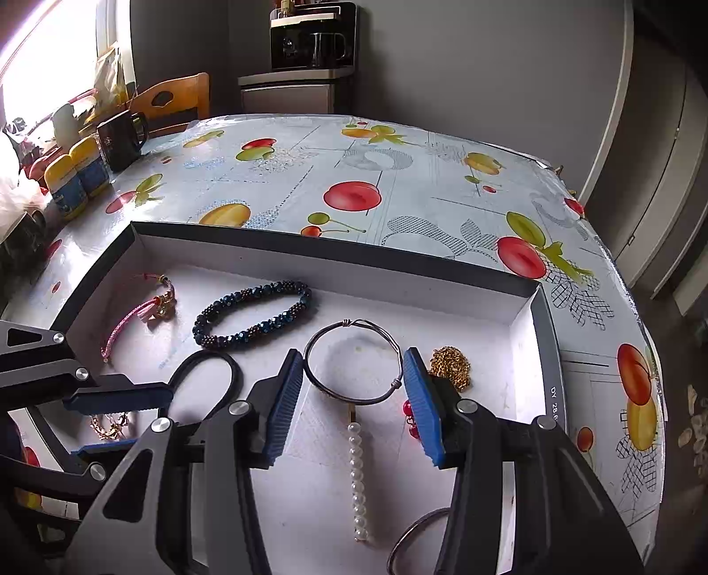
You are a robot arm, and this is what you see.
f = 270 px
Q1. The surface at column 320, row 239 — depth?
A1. 14.3cm

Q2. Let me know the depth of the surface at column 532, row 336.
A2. 12.4cm

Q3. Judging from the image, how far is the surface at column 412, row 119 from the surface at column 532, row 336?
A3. 124.4cm

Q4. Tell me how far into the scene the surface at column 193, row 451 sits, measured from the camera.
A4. 6.2cm

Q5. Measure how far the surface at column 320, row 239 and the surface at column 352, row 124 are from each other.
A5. 37.5cm

